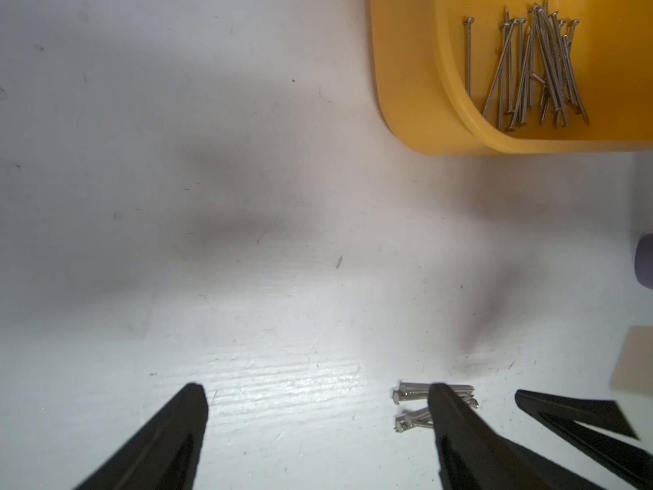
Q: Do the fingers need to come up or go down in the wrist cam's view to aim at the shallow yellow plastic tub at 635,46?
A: up
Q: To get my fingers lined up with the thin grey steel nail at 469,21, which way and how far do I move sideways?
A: right: 4.2 in
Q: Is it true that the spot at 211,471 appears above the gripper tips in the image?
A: no
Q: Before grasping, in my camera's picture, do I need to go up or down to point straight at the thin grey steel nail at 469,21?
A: up
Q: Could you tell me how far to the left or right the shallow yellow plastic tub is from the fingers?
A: right: 9.8 in
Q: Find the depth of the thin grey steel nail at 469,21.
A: 7.6 in
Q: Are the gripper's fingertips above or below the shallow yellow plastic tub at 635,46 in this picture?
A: below
